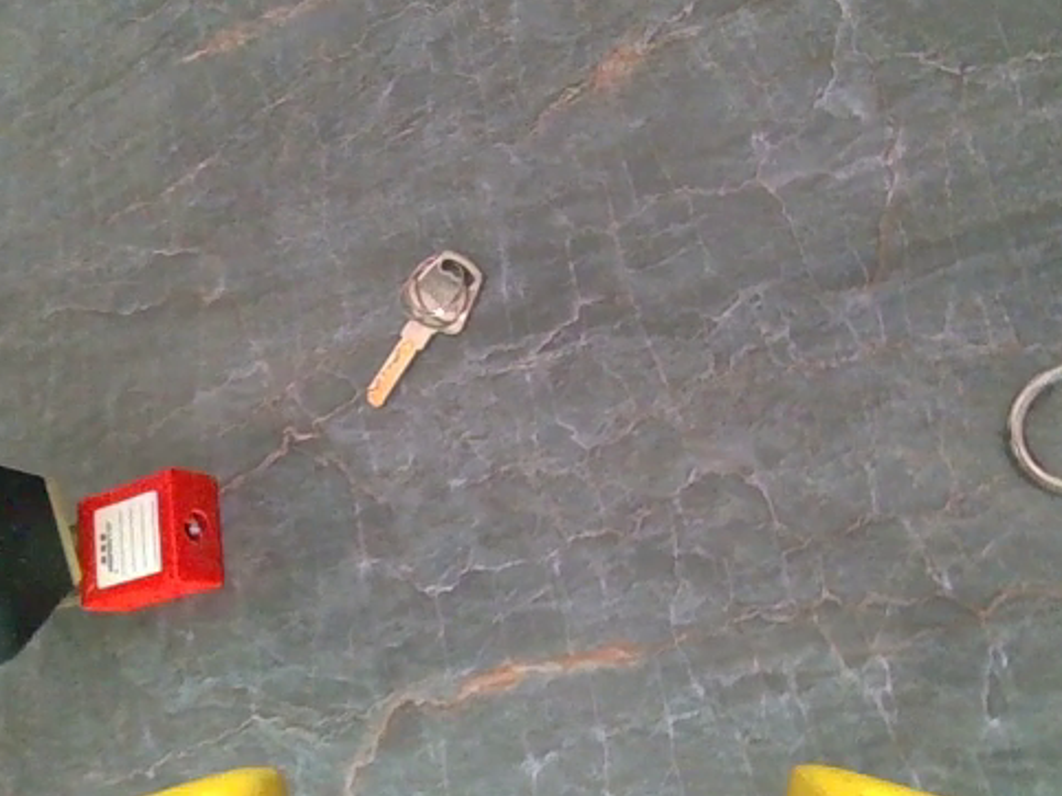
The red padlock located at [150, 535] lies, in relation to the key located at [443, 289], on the left side of it in the image.
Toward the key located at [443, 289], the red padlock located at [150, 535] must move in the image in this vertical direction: up.
